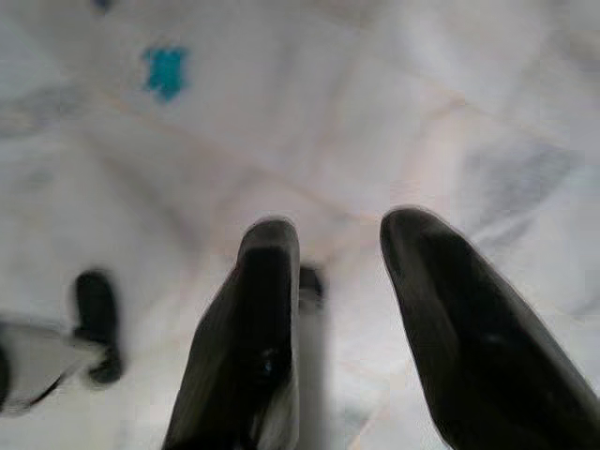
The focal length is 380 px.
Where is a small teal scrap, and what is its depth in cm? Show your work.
Position in the image: (165, 61)
Edge pixels: (165, 47), (165, 101)
Apparent span = 101 - 47 = 54 px
Real span ≈ 9.2 cm
Distance from the camera = focal length * real span / apparent span = 380 * 9.2 / 54 = 64.7 cm
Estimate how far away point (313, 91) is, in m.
0.641
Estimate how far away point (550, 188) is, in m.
0.637
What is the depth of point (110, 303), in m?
0.647
